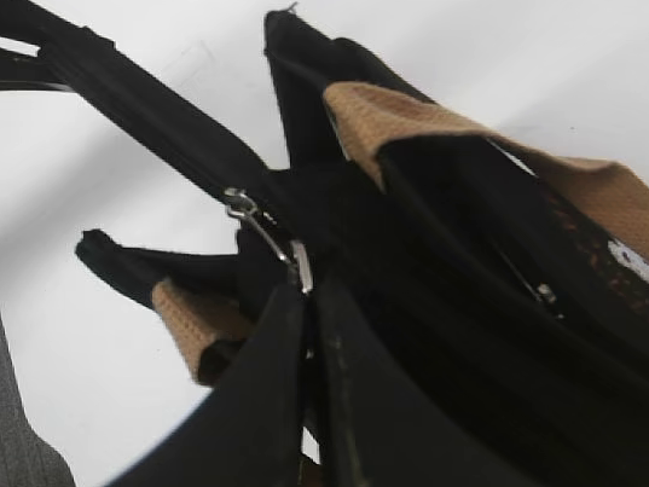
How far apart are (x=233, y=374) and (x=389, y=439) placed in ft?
0.086

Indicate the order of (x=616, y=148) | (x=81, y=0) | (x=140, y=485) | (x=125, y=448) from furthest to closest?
(x=81, y=0) → (x=125, y=448) → (x=616, y=148) → (x=140, y=485)

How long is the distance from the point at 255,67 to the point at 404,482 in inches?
15.54

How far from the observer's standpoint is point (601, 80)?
31.3cm

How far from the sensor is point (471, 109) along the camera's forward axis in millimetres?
340

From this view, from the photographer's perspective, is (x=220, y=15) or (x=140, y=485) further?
(x=220, y=15)

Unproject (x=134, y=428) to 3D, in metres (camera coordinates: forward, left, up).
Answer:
(0.391, 0.122, -0.119)

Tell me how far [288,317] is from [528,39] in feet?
0.964

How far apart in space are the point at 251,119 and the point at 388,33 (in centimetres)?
10.9

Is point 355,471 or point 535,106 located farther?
point 535,106

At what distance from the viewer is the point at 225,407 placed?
78 mm

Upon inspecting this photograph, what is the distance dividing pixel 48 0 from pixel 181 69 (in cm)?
20.0

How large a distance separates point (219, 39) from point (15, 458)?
1.131 m

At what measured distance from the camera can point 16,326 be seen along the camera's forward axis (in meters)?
0.457

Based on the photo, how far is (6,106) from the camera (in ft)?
1.737

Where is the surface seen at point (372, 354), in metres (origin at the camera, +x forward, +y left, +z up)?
(0.091, -0.007, -0.017)

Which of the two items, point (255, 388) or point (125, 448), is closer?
point (255, 388)

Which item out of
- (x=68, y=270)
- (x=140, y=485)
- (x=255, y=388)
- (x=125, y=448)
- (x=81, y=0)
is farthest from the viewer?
(x=81, y=0)

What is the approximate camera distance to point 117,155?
45.6cm

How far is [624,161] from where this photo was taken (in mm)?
299

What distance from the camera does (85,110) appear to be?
0.484 m

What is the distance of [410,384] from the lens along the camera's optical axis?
0.278ft

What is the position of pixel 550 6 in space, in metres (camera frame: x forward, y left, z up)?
(0.335, -0.129, 0.135)
